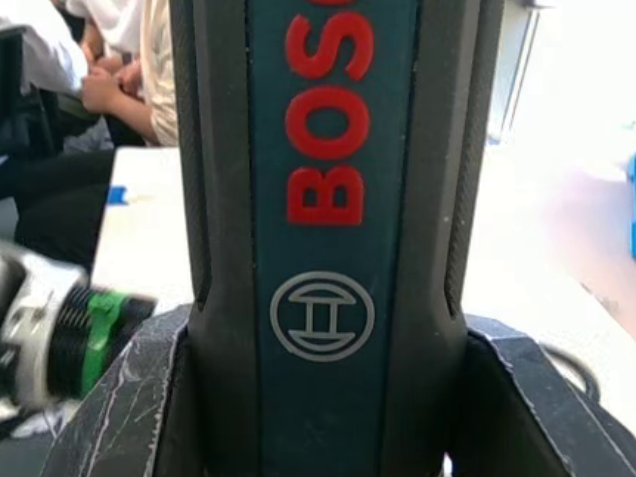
Is pixel (x=99, y=328) nearer than 100 mm to the camera or not? Yes or no?

No.

Give me the depth of pixel (x=58, y=281). I need it in millimeters.

Approximately 273 mm.

Find the distance between pixel (x=343, y=288) and pixel (x=99, y=328). I need it in millimeters.

Approximately 221 mm.

